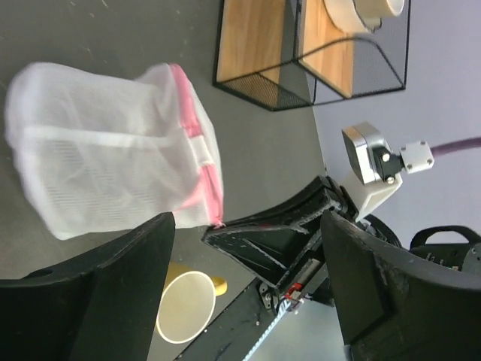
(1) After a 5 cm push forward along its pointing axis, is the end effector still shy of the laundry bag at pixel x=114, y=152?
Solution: Yep
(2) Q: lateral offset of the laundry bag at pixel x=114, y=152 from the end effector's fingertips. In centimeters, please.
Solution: My estimate is 10.3 cm to the left.
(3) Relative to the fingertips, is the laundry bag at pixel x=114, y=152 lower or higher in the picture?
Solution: In the picture, the laundry bag at pixel x=114, y=152 appears higher than the fingertips.
